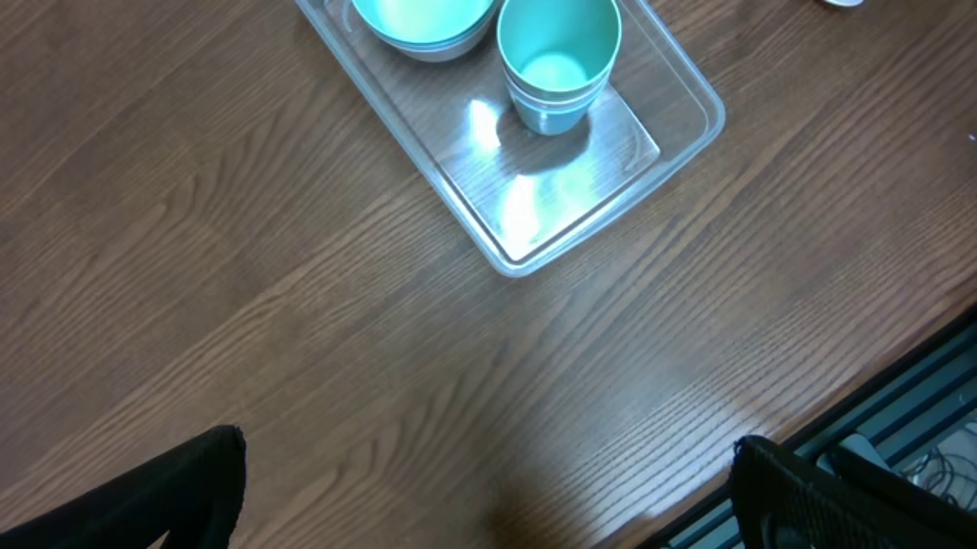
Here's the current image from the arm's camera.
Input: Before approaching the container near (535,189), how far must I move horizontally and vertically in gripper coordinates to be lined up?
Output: Right 4 cm, then down 5 cm
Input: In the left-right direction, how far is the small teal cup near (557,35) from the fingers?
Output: Right 5 cm
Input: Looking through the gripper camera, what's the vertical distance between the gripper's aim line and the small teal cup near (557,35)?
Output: Up 7 cm
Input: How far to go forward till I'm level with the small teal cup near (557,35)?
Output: 32 cm
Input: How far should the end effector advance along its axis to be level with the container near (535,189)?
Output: 34 cm
